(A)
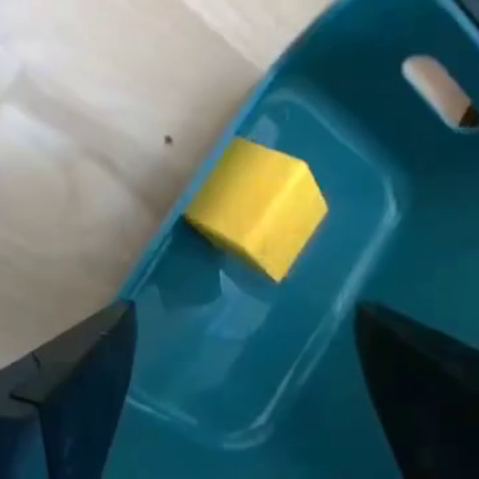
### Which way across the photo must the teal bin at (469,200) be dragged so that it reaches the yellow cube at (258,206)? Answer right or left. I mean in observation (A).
Left

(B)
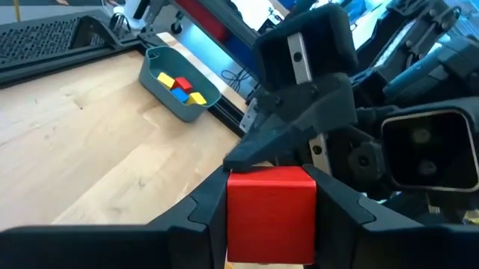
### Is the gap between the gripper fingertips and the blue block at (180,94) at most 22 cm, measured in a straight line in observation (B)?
Nope

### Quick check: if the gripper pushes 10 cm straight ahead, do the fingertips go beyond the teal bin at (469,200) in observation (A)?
Yep

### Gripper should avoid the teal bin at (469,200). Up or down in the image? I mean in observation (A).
Down

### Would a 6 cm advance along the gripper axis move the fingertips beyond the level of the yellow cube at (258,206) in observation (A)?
Yep

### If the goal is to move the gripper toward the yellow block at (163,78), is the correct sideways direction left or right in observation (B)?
Left

